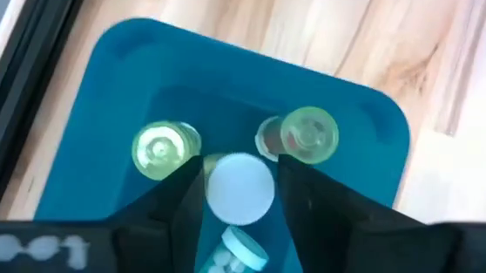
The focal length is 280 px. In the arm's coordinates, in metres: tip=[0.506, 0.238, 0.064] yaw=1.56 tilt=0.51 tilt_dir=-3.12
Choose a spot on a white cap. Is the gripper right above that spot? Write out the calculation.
White cap: pixel (239, 187)
Where the gripper would land: (244, 168)
Error right in the picture ~ -0.002 m
Error up in the picture ~ -0.007 m
Picture right, in the arm's axes = (cos(yaw), sin(yaw)) = (cos(1.56), sin(1.56)) = (0.011, 1.000)
Picture up, in the arm's axes = (-sin(yaw), cos(yaw)) = (-1.000, 0.011)
Move = error right * picture right + error up * picture up = -0.002 * (0.011, 1.000) + (-0.007) * (-1.000, 0.011) = (0.007, -0.002) m
Goal = tip + move = (0.506, 0.238) + (0.007, -0.002) = (0.513, 0.236) m
Distance to move = sqrt(0.007**2 + (-0.002)**2) = 0.007 m
Lined up (within 0.02 m)? 0.007 < 0.02, so yes
